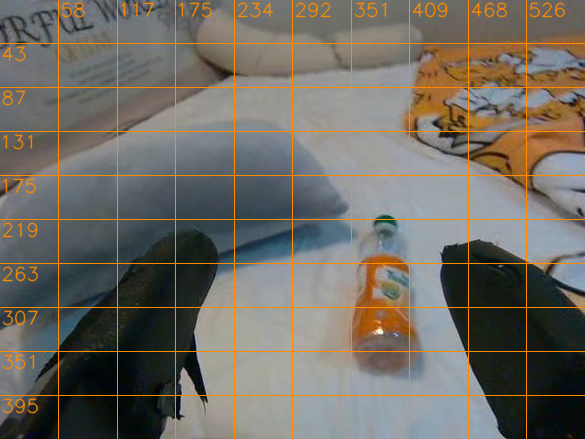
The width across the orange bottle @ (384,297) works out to 1.8 inches.
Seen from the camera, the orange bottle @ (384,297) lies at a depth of 13.0 inches.
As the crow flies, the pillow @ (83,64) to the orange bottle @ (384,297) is 38.2 inches.
